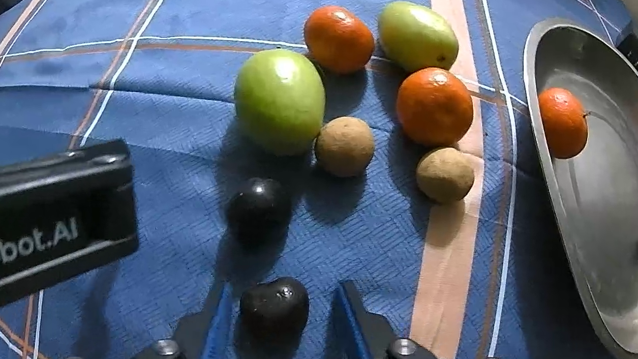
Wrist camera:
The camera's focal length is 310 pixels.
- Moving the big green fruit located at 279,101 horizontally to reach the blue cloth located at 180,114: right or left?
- left
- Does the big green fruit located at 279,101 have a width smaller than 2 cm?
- no
